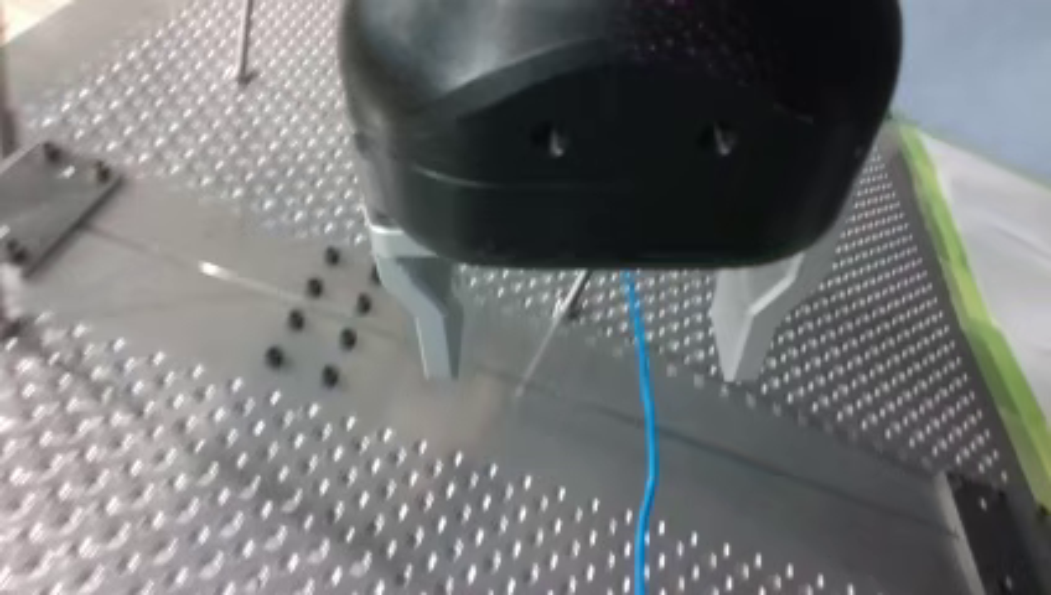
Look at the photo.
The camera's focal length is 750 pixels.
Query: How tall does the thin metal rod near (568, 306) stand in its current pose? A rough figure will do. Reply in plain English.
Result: It stands 16 mm high.
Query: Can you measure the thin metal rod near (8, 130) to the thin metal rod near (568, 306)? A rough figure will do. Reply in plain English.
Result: Somewhere around 361 mm.
